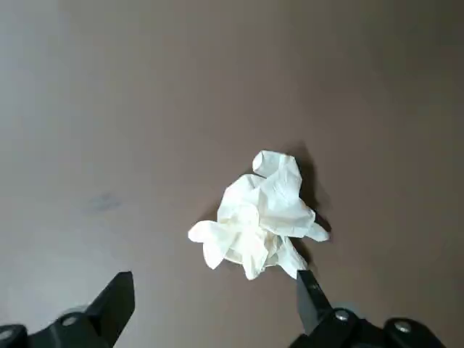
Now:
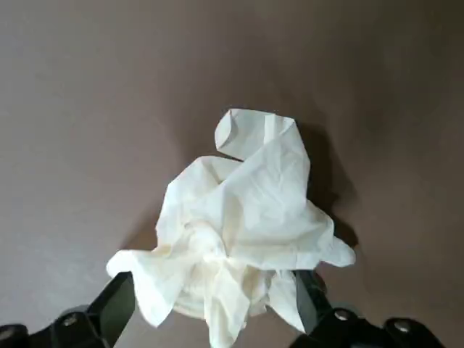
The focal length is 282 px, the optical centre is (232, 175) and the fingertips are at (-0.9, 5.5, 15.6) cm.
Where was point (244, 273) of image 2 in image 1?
[265, 238]
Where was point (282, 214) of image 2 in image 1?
[286, 206]
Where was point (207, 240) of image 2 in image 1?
[248, 216]
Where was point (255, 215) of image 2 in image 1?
[272, 205]
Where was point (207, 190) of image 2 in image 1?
[249, 190]
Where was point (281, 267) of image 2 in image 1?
[285, 234]
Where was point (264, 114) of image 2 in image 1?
[280, 153]
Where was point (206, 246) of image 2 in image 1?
[246, 219]
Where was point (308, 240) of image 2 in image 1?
[300, 221]
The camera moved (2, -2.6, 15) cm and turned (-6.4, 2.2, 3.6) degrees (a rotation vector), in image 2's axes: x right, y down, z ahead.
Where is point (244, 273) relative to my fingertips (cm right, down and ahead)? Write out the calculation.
Match in image 1: (265, 238)
Lens distortion: small
With the camera's turn undone = (265, 238) rotated by (6.4, -2.2, -3.6) degrees = (256, 204)
Disparity in y = 204 - 273 = -69 px
Pixels from centre = 204 - 175 = 29 px
Depth = (focal length * move down - pixels from centre * move ahead) / disparity = (282 * (-2.6) - 29 * 15) / (-69) = (-733.2 - 435) / (-69) = -1168.2 / (-69) = 16.9 cm
Right of the camera = (x - centre x) * depth / focal length = (244 - 232) * 16.9 / 282 = 0.7 cm
Down from the camera = (y - centre y) * depth / focal length = (273 - 175) * 16.9 / 282 = 5.9 cm
Offset = (right, down, depth) - fingertips = (0.7, 5.9, 16.9) - (-0.9, 5.5, 15.6) = (1.6, 0.4, 1.3) cm
Between the fingers? maybe
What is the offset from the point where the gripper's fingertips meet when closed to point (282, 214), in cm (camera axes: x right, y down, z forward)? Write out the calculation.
Match in image 1: (286, 206)
Lens distortion: small
With the camera's turn undone = (286, 206) rotated by (6.4, -2.2, -3.6) degrees = (275, 171)
Disparity in y = 171 - 214 = -43 px
Pixels from centre = 171 - 175 = -4 px
Depth = (focal length * move down - pixels from centre * move ahead) / disparity = (282 * (-2.6) - (-4) * 15) / (-43) = (-733.2 - (-60)) / (-43) = -673.2 / (-43) = 15.7 cm
Right of the camera = (x - centre x) * depth / focal length = (282 - 232) * 15.7 / 282 = 2.8 cm
Down from the camera = (y - centre y) * depth / focal length = (214 - 175) * 15.7 / 282 = 2.2 cm
Offset = (right, down, depth) - fingertips = (2.8, 2.2, 15.7) - (-0.9, 5.5, 15.6) = (3.7, -3.3, 0.1) cm
Between the fingers? no
